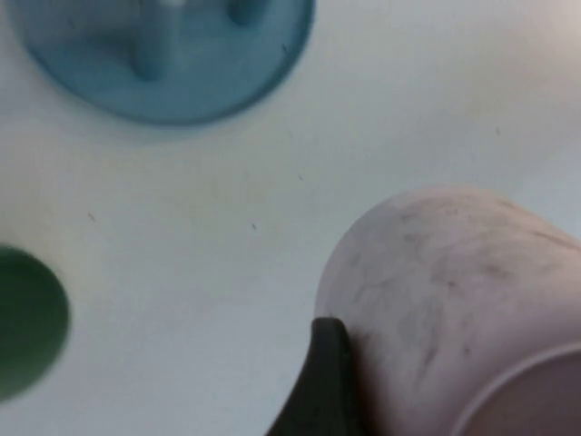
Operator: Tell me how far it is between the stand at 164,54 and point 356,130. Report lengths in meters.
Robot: 0.140 meters
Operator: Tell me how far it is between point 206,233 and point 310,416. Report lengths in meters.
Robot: 0.286 meters
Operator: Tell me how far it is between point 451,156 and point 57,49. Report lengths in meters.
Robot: 0.281 meters
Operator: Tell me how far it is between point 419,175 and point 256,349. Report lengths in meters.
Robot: 0.175 meters
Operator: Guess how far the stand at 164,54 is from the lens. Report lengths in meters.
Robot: 0.345 meters
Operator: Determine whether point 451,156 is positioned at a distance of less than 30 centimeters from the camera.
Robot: no
